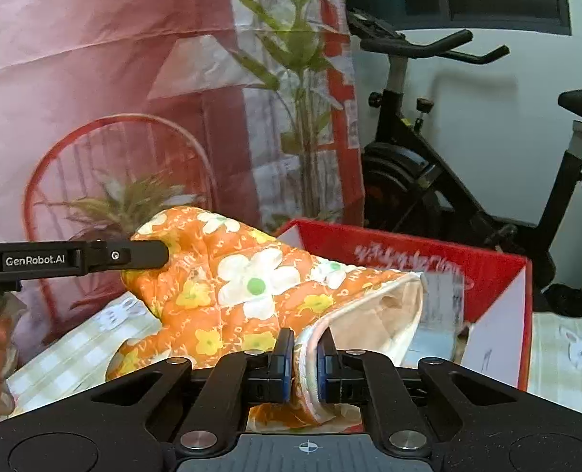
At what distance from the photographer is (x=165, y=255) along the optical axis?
0.21m

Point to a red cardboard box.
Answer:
(416,253)

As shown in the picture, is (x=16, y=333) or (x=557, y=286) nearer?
(x=16, y=333)

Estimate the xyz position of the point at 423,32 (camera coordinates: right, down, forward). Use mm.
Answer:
(507, -802, 1152)

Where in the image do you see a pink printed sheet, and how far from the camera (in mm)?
[107,38], 515 mm

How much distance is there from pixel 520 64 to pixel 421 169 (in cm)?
54.0

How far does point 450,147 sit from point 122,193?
1126mm

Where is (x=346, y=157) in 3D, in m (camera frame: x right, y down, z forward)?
(0.164, -0.237, 1.042)

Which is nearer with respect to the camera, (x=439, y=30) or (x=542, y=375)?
(x=542, y=375)

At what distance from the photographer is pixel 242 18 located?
69.6cm

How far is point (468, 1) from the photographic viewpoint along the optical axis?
40.96 inches

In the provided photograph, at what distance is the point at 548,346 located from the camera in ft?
1.18

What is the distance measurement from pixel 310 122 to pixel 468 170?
671 mm

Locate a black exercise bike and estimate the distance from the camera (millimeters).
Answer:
(454, 191), 1009 millimeters

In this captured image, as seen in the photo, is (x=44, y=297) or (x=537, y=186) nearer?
(x=44, y=297)

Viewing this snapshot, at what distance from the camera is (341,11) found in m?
0.87

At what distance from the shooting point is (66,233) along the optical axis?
56.1cm

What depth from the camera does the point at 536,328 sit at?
1.303ft

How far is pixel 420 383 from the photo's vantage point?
0.271 feet

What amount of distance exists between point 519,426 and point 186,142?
735mm
